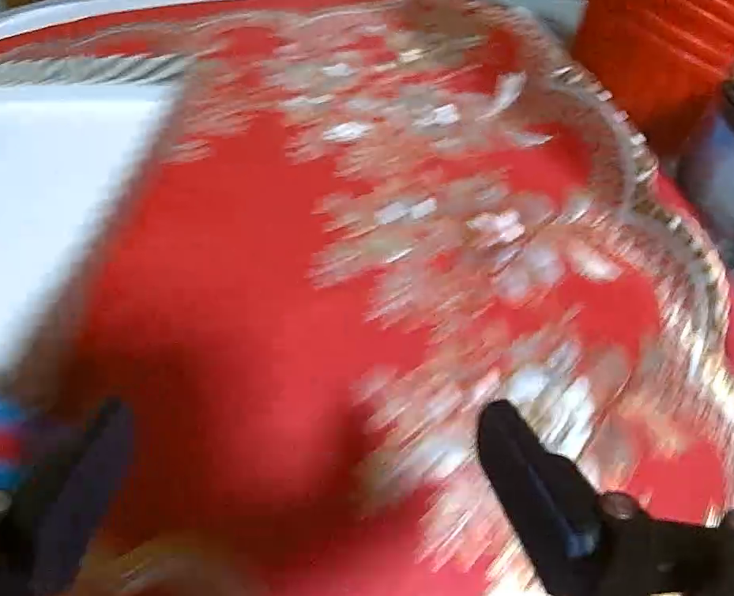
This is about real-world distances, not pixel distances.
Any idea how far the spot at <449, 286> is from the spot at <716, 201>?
around 17.4 cm
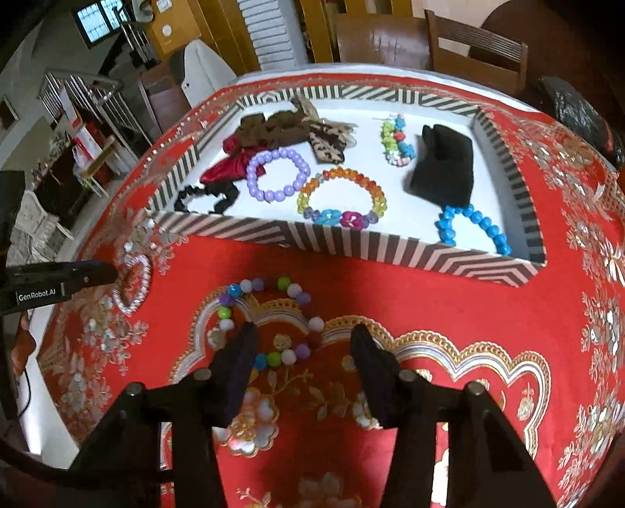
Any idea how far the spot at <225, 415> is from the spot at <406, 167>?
around 22.7 cm
